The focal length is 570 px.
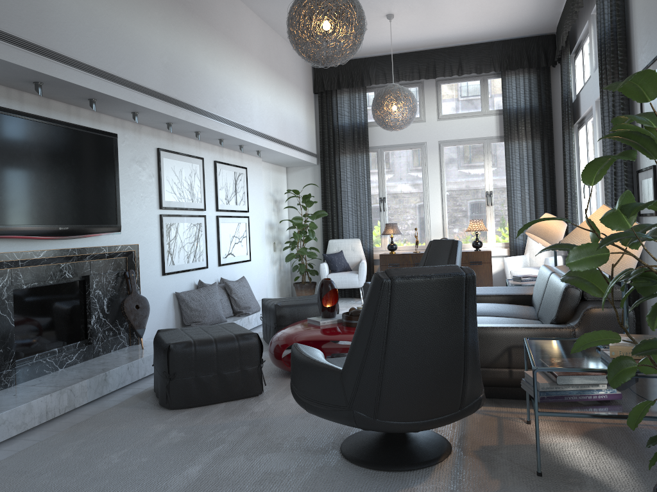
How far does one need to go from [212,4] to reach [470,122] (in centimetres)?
385

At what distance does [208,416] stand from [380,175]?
530 cm

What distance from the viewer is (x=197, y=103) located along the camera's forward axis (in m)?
4.75

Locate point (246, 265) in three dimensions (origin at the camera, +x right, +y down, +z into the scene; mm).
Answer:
(-940, 483, 6484)

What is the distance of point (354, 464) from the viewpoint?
7.59ft

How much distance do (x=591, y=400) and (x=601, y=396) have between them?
0.04 meters

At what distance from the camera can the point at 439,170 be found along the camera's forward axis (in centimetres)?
765

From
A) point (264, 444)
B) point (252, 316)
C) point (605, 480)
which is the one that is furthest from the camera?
point (252, 316)

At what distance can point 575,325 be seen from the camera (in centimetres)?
279

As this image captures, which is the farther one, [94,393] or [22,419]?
[94,393]

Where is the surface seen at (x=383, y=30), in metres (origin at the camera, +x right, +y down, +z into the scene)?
(0.66, -2.30, 6.77)

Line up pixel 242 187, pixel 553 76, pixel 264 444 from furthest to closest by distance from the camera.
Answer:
pixel 553 76
pixel 242 187
pixel 264 444

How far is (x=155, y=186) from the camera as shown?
4790mm

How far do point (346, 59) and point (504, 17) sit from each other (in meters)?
3.66

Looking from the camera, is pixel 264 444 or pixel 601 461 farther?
pixel 264 444

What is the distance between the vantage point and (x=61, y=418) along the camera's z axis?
311 centimetres

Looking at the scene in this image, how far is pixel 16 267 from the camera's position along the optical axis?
3295 mm

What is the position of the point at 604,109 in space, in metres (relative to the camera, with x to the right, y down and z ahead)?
(2.21, -0.91, 4.55)

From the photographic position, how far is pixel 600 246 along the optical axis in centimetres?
156

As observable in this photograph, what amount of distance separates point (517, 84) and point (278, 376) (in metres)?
5.22

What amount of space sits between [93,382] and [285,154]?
13.1ft

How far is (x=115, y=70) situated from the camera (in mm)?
3703

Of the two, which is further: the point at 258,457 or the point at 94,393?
the point at 94,393
